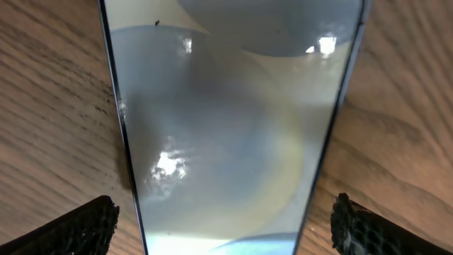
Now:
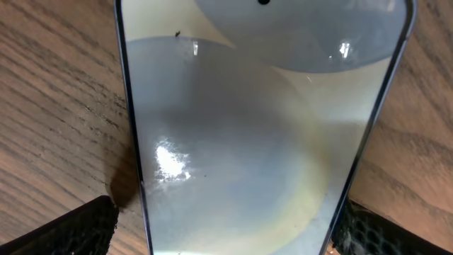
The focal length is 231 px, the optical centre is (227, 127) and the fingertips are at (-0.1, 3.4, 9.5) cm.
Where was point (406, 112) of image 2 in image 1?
[372, 93]
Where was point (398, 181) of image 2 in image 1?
[370, 159]
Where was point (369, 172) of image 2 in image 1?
[342, 151]
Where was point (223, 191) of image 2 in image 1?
[207, 171]
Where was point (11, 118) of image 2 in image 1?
[4, 108]
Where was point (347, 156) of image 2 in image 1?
[317, 137]
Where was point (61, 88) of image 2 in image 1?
[50, 77]
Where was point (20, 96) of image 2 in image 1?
[11, 86]
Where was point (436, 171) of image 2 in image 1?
[402, 147]
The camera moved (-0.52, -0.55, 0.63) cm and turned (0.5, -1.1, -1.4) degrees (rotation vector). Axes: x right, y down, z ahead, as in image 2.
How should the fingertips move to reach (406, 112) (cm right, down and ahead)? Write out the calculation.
Match in image 1: (372, 93)
Lens distortion: small
With the camera's turn undone = (372, 93) rotated by (-0.5, 1.1, 1.4) degrees = (379, 98)
Parallax in x = 379 - 406 = -27 px
Pixels from centre = 379 - 227 = 152 px
Depth = (focal length * move right - pixels from centre * move ahead) / parallax = (231 * (-0.52) - 152 * 0.63) / (-27) = (-120.12 - 95.76) / (-27) = -215.88 / (-27) = 8.0 cm
Right of the camera = (x - centre x) * depth / focal length = (406 - 227) * 8.0 / 231 = 6.2 cm
Down from the camera = (y - centre y) * depth / focal length = (112 - 127) * 8.0 / 231 = -0.5 cm
Offset = (right, down, depth) - fingertips = (6.2, -0.5, 8.0) - (-0.1, 3.4, 9.5) = (6.3, -3.9, -1.5) cm
If I closed now, would that point be between the fingertips? no
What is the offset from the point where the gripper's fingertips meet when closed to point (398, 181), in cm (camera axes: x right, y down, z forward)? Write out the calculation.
Match in image 1: (370, 159)
Lens distortion: small, but the shift is too small to rely on once the turn is undone
Estimated depth ≈ 9.0 cm
Right of the camera = (x - centre x) * depth / focal length = (398 - 227) * 9.0 / 231 = 6.7 cm
Down from the camera = (y - centre y) * depth / focal length = (181 - 127) * 9.0 / 231 = 2.1 cm
Offset = (right, down, depth) - fingertips = (6.7, 2.1, 9.0) - (-0.1, 3.4, 9.5) = (6.8, -1.3, -0.5) cm
If I closed now, would that point be between the fingertips? no
